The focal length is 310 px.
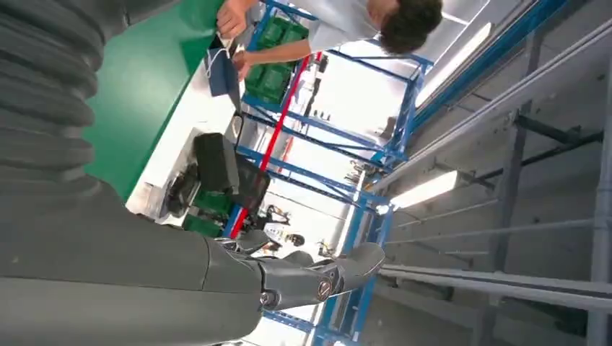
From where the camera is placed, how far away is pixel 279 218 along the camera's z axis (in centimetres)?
455.8

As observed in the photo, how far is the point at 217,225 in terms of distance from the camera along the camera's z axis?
8.075 ft
